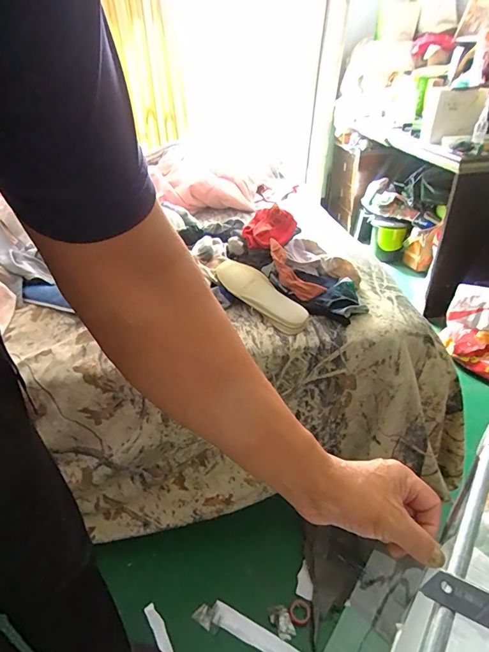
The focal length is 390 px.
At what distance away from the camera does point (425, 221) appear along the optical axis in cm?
235.9

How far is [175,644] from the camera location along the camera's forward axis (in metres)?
0.935

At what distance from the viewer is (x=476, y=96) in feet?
5.164

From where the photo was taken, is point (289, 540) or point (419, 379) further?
point (289, 540)

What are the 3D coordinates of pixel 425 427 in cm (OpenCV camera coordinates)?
(40.9, 23.0, 88.3)

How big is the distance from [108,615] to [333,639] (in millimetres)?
525

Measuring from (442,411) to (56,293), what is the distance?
0.902 meters

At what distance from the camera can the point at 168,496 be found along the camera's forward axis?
0.987 metres

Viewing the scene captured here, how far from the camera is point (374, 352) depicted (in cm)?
78.9

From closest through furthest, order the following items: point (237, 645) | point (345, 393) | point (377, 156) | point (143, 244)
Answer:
point (143, 244) < point (345, 393) < point (237, 645) < point (377, 156)

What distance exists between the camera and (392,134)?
2.067m

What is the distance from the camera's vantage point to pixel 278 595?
3.257ft

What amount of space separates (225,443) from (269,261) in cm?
63.3

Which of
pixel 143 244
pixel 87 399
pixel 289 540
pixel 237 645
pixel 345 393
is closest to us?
pixel 143 244

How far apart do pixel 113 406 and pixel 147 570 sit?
556mm

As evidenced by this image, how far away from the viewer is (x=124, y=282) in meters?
0.279

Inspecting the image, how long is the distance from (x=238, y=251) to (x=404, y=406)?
1.664 feet

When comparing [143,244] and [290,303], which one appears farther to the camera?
[290,303]

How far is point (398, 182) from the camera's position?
243.6 centimetres

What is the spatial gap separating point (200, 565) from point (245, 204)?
1.095m

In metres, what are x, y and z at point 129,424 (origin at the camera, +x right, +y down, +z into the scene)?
(-0.238, 0.203, 0.807)

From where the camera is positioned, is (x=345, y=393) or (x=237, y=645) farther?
(x=237, y=645)

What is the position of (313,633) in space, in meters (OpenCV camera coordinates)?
(0.165, 0.740, 0.941)
